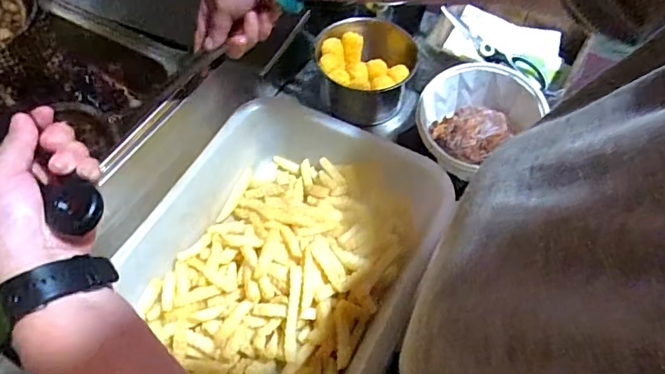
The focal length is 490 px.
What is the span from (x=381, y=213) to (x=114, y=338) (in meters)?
0.360

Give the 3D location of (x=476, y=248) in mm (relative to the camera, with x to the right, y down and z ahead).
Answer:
(83, 36, 281)

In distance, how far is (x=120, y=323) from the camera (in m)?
0.282

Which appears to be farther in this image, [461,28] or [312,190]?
[461,28]

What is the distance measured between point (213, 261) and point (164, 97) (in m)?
0.196

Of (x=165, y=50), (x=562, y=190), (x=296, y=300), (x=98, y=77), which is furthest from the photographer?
(x=98, y=77)

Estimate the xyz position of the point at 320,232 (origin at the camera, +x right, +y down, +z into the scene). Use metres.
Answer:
(-0.015, 0.053, 0.579)

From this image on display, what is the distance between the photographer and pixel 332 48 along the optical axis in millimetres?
723

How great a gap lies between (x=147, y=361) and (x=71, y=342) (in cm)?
4.2

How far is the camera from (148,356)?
0.284 m

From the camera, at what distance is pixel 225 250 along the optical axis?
58.0 centimetres

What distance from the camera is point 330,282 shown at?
54.0 centimetres

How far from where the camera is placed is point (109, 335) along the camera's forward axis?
27.5 cm

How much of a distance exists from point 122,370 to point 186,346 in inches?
10.64

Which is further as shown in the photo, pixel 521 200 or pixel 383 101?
pixel 383 101

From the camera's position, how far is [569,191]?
9.88 inches

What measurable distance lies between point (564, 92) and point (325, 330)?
0.437 metres

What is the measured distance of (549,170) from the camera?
0.264 metres

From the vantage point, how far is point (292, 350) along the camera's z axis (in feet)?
1.684

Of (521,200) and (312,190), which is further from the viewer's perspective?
(312,190)

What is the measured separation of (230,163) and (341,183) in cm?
14.8

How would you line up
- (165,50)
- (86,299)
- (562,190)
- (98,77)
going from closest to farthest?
(562,190), (86,299), (165,50), (98,77)

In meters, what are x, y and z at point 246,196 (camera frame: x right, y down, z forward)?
(-0.113, 0.012, 0.642)
